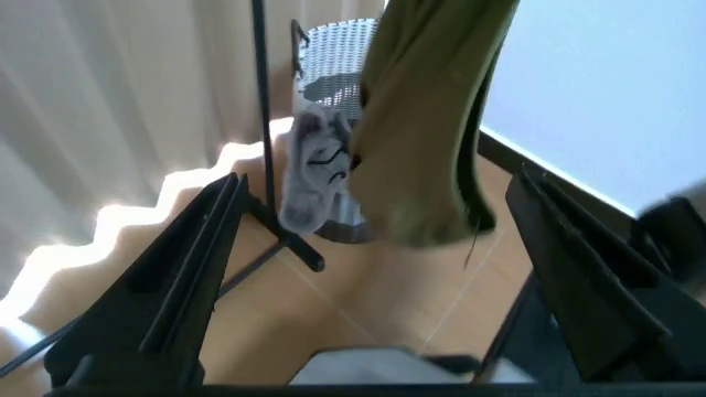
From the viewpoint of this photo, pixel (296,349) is 836 mm away.
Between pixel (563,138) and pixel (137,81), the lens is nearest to pixel (137,81).
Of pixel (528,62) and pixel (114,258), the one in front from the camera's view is pixel (114,258).
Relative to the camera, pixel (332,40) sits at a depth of 864 mm.
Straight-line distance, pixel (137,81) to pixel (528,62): 1080 mm.
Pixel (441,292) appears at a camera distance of 971 mm.
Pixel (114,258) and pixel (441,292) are 863 mm apart.
